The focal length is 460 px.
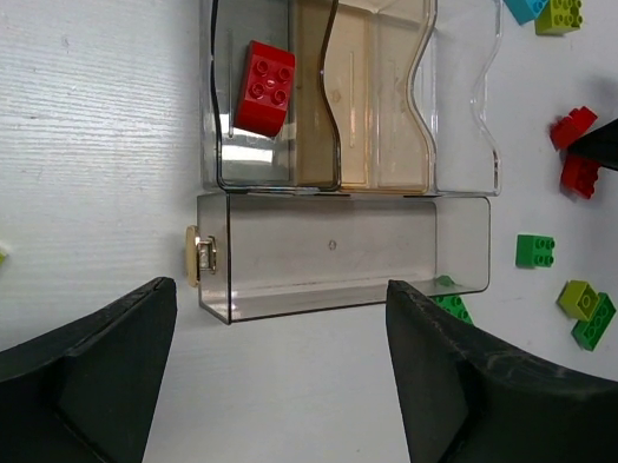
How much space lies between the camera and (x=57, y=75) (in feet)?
0.922

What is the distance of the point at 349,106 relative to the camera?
0.382 metres

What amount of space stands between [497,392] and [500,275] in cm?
44.2

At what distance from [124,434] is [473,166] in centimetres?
41.4

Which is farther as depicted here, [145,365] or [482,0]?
[482,0]

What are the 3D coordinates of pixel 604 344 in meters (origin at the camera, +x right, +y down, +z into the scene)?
(0.359, 0.138, 0.565)

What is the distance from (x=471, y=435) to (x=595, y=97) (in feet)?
1.936

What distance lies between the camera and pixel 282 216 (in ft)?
1.168

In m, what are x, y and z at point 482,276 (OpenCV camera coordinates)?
(0.143, 0.037, 0.383)

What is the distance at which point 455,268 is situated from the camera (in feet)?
1.377

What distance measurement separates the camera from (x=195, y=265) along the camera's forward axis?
11.12 inches

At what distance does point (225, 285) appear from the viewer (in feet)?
0.887

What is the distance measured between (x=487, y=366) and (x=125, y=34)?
0.308 m

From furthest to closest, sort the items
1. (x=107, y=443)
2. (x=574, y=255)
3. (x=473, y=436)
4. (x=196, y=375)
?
(x=574, y=255) → (x=196, y=375) → (x=107, y=443) → (x=473, y=436)

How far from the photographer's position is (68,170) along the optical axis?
28.5 cm

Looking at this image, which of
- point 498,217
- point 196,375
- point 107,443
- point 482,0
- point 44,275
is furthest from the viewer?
point 498,217

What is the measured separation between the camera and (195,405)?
0.327 metres

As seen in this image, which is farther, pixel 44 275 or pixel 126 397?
pixel 44 275

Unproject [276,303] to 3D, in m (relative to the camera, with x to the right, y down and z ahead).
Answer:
(-0.025, 0.055, 0.355)

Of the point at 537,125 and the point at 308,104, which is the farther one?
the point at 537,125

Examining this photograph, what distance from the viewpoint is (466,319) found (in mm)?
441

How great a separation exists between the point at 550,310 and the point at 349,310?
26.5cm

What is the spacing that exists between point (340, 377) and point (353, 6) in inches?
12.01
